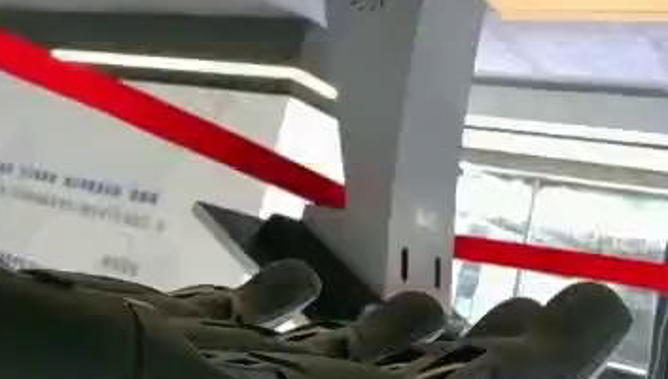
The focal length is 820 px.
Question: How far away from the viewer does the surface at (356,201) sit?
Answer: 121.0 centimeters

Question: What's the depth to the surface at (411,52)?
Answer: 119.8 centimeters

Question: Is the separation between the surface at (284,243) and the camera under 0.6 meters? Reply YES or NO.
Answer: NO

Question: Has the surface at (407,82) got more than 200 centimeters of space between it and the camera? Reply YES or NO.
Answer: NO

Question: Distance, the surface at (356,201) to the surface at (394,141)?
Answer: 10.5 centimeters

